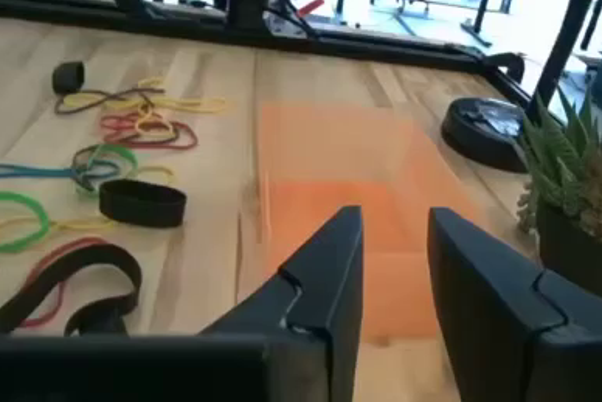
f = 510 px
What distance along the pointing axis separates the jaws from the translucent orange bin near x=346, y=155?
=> Around 12 inches forward.
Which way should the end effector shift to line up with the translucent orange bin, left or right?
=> My answer: left.
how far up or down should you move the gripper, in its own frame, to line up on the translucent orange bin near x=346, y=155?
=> The gripper should go 4 inches down.
